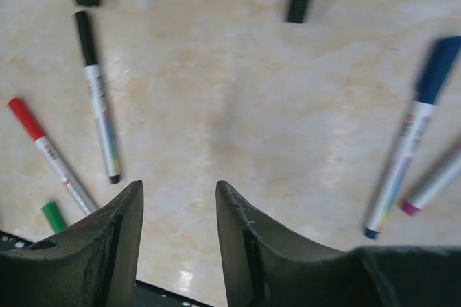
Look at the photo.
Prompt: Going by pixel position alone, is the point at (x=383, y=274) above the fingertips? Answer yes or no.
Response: No.

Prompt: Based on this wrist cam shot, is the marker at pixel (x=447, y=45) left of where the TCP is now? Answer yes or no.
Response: No.

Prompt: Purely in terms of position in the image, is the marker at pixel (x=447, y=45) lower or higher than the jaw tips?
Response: The marker at pixel (x=447, y=45) is higher in the image.

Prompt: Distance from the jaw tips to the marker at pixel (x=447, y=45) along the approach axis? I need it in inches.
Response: 3.2 inches more.

